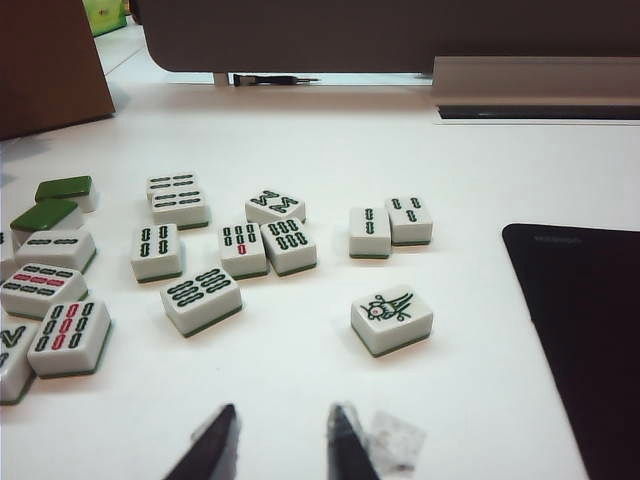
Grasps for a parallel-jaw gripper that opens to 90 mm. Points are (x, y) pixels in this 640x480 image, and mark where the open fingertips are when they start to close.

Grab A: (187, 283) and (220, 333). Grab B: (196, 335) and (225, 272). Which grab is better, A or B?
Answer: A

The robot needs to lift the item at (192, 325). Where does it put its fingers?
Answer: [[154, 303], [197, 340]]

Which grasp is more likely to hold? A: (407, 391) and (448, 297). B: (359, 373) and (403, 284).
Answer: B

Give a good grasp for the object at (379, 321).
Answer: [[338, 354], [441, 305]]

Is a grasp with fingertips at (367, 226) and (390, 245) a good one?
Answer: No

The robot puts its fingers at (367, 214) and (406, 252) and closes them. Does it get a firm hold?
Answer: Yes

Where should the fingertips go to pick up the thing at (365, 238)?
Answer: [[338, 227], [435, 224]]

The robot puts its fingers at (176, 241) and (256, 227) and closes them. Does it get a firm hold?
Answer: No

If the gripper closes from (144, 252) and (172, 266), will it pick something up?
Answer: No

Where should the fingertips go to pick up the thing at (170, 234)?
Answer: [[121, 264], [197, 251]]

